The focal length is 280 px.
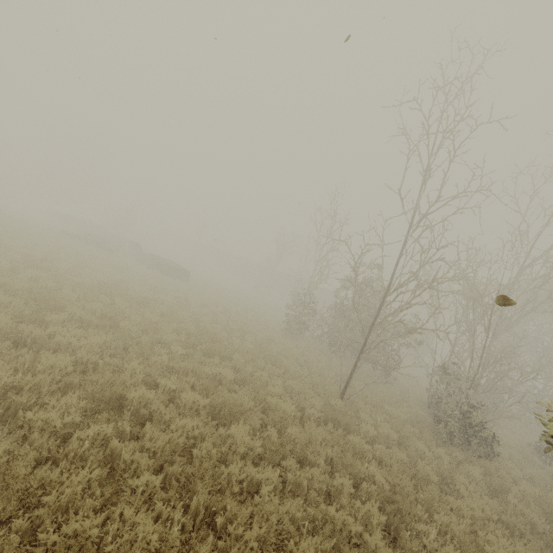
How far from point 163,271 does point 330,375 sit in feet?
59.5

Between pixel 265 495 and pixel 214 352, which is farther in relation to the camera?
pixel 214 352

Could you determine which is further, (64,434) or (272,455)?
(272,455)

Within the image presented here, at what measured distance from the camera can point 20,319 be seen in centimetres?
727

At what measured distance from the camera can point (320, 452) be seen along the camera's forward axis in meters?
6.69

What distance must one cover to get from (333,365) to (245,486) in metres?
11.2

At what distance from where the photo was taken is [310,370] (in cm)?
1391

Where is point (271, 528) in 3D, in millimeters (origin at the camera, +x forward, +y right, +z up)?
(4125, -71, -3758)

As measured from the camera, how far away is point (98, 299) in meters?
11.1

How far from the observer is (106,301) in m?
11.1

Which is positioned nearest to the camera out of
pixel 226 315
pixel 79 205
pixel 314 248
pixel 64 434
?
pixel 64 434

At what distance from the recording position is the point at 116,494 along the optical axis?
405 cm

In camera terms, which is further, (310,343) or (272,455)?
(310,343)

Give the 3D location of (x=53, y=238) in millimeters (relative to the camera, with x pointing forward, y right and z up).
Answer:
(21422, -17305, 2912)

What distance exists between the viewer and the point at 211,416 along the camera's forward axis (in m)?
6.55

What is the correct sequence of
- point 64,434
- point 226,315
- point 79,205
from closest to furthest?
point 64,434, point 226,315, point 79,205

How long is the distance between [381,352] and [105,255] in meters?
21.7

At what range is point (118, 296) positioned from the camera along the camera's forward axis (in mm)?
11430

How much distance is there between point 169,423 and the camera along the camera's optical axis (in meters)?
5.70

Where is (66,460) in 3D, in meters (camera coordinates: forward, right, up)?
(4.13, -3.14, -2.74)
